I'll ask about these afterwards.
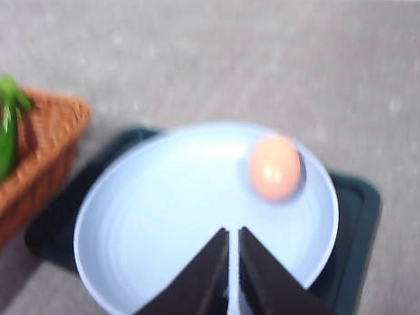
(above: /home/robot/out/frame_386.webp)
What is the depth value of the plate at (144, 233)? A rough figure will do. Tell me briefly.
The camera is 34 centimetres from the plate at (144, 233).
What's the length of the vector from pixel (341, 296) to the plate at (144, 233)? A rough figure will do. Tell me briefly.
That's roughly 16 centimetres.
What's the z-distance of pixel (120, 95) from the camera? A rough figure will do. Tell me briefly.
Depth: 51 centimetres.
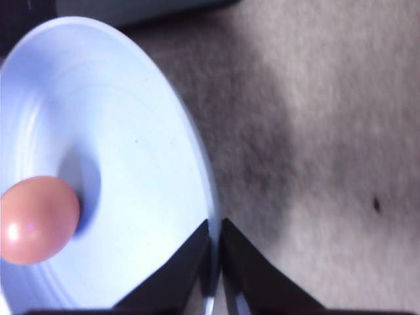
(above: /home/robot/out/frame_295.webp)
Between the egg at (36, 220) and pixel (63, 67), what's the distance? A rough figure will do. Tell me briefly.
~8 centimetres
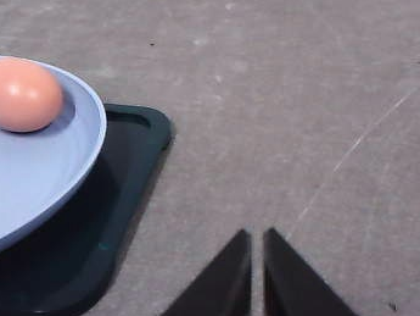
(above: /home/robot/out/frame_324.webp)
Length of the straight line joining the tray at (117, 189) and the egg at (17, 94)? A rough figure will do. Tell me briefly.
The distance is about 8 centimetres.
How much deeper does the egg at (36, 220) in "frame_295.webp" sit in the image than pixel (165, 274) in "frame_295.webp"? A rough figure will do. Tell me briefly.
It's 8 centimetres farther away.
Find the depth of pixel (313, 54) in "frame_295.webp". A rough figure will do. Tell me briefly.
Its depth is about 13 centimetres.
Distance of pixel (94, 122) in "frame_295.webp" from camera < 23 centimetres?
yes
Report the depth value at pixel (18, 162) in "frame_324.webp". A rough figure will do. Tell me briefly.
Around 33 centimetres.
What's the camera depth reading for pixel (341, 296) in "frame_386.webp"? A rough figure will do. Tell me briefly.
Its depth is about 27 centimetres.
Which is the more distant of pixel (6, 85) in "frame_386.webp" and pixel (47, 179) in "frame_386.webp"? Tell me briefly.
Pixel (6, 85) in "frame_386.webp", by depth.
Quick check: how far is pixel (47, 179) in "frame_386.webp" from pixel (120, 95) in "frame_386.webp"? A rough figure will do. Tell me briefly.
18 centimetres or so.
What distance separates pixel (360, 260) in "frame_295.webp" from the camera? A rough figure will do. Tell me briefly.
Looks like 13 centimetres.
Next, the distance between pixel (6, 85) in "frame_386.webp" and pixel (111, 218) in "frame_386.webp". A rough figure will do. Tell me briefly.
Straight line: 20 centimetres.
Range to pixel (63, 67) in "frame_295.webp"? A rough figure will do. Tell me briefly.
Looks like 17 centimetres.
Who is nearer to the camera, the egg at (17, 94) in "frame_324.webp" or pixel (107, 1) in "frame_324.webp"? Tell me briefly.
Looks like the egg at (17, 94) in "frame_324.webp".
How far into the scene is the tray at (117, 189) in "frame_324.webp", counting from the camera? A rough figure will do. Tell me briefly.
I'd say 31 centimetres.
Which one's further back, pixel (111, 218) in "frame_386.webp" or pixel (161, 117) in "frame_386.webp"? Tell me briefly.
Probably pixel (161, 117) in "frame_386.webp".
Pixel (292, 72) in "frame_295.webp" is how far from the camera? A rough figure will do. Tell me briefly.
Roughly 14 centimetres from the viewpoint.
